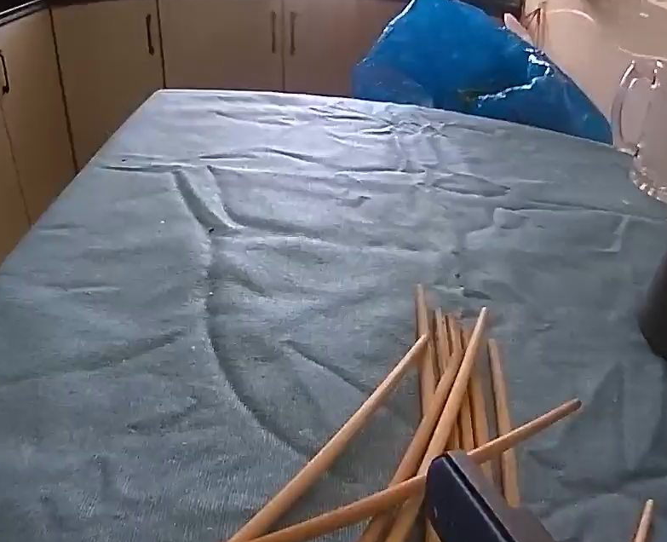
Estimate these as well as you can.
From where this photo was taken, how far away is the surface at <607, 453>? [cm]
22.8

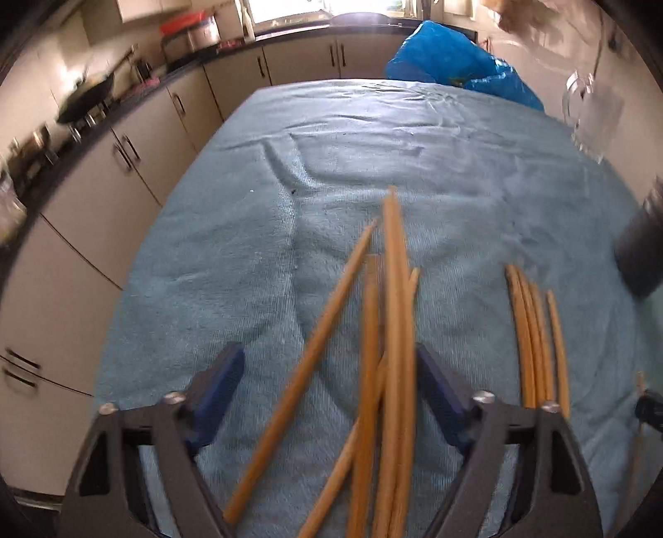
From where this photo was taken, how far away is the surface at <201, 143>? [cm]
108.0

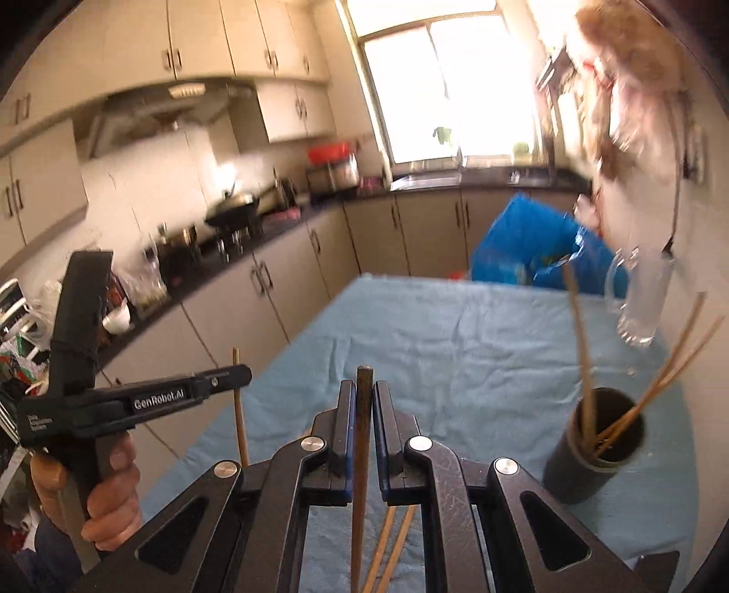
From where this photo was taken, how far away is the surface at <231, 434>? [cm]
35.5

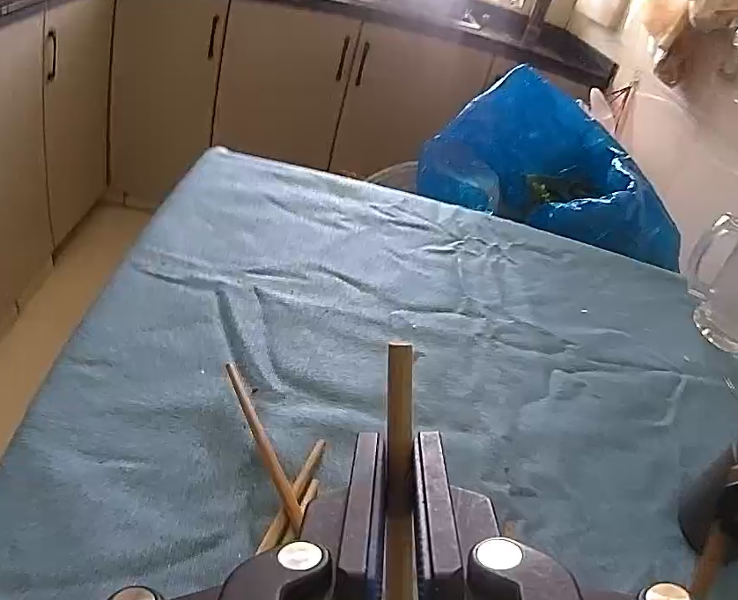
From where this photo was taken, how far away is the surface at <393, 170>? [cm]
89.5

